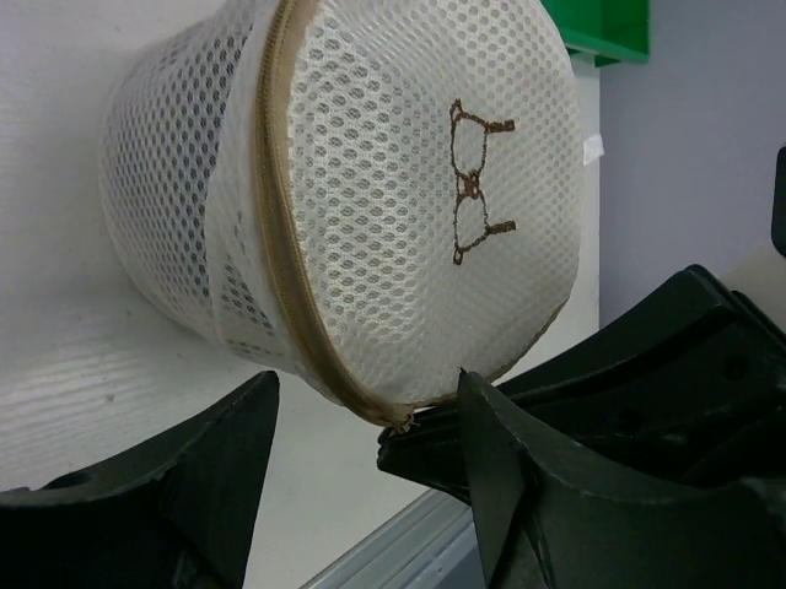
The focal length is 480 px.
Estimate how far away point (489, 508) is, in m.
0.10
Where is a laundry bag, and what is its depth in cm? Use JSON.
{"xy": [339, 180], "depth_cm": 12.8}
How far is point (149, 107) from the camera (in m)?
0.16
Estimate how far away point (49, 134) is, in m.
0.20
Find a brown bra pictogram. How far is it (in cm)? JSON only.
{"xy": [468, 178], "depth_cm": 17.0}
